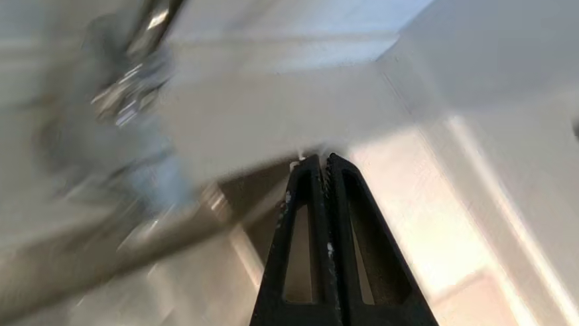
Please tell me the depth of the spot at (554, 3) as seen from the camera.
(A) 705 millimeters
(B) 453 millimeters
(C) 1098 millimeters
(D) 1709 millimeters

(B) 453 millimeters

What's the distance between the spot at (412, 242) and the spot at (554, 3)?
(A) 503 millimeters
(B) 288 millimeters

(B) 288 millimeters

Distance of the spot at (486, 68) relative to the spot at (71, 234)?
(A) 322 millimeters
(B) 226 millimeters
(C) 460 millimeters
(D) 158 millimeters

(C) 460 millimeters

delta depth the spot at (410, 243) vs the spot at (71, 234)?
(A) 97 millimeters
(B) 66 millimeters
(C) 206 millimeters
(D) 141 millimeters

(C) 206 millimeters

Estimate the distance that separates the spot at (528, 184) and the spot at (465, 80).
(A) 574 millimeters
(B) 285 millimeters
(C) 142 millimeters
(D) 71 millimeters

(C) 142 millimeters

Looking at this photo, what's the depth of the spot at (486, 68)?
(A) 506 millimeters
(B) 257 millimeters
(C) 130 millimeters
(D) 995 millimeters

(A) 506 millimeters

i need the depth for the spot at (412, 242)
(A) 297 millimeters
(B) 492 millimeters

(B) 492 millimeters

